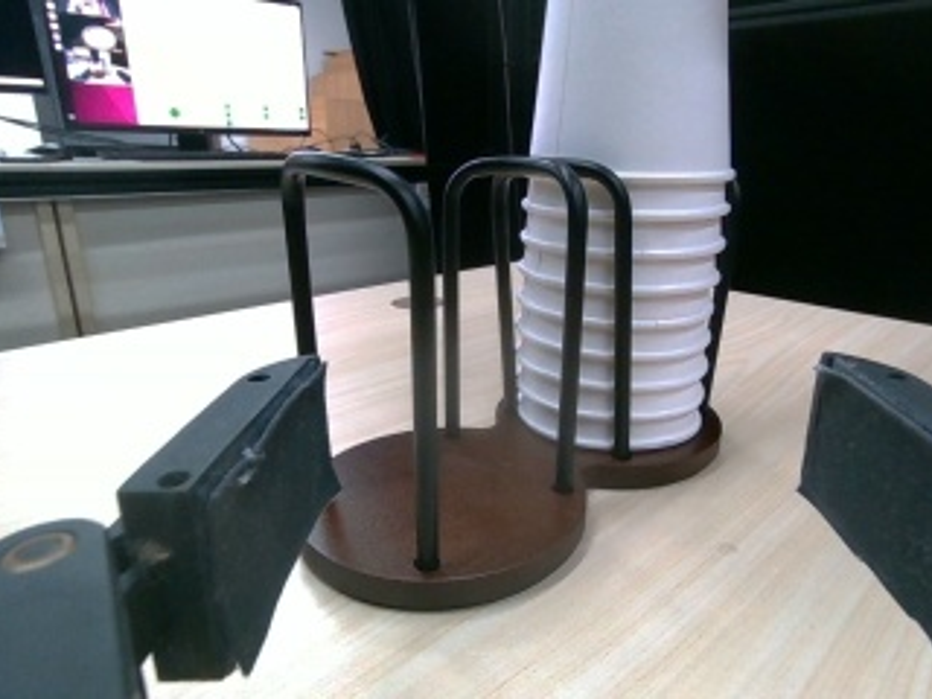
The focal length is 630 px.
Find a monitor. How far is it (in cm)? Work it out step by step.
Pixel: (179, 65)
Edge pixels: (56, 74), (307, 74)
Apparent size = 307 - 56 = 251 px
Physical size: about 60.9 cm
Distance = focal length * physical size / apparent size = 630 * 60.9 / 251 = 152.9 cm
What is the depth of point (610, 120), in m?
0.231
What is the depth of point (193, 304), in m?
1.468
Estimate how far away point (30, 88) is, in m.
1.410
